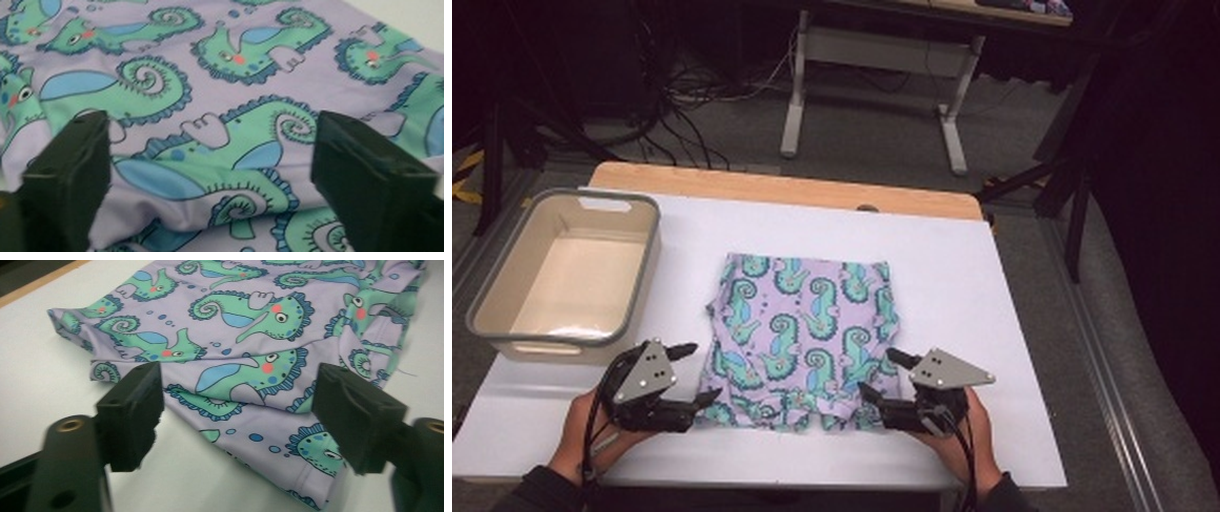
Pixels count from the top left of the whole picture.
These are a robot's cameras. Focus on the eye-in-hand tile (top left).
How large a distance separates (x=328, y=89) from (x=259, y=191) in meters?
0.102

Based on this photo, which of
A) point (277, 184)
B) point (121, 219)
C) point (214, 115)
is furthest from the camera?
point (214, 115)

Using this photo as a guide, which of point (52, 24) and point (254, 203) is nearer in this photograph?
point (254, 203)

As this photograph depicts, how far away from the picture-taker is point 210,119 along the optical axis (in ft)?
0.614

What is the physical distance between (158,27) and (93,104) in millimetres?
98

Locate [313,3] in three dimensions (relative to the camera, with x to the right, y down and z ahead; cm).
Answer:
(7.5, -10.1, 28.7)

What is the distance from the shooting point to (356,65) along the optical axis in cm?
24.2

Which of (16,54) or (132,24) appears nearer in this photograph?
(16,54)

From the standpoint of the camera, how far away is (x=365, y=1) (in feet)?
1.066

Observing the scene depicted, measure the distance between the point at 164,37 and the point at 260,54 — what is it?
0.217 ft

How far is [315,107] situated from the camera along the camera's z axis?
20.9cm

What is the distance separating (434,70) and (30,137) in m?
0.233

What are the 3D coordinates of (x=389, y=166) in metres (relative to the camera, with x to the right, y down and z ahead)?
(0.034, 0.008, 0.075)

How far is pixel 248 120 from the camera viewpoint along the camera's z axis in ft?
0.627

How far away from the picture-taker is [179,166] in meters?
0.154

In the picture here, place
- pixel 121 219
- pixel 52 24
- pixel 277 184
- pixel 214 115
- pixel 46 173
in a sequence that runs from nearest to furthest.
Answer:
pixel 46 173 < pixel 121 219 < pixel 277 184 < pixel 214 115 < pixel 52 24

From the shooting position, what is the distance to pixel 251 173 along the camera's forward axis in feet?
0.521

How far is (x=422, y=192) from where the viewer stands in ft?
0.239

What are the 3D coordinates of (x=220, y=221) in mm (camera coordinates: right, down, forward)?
(-1, 41, 149)

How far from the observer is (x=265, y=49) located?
237 mm

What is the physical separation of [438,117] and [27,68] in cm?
21.1

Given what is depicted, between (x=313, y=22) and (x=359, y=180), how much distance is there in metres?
0.211

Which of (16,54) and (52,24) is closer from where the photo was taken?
(16,54)
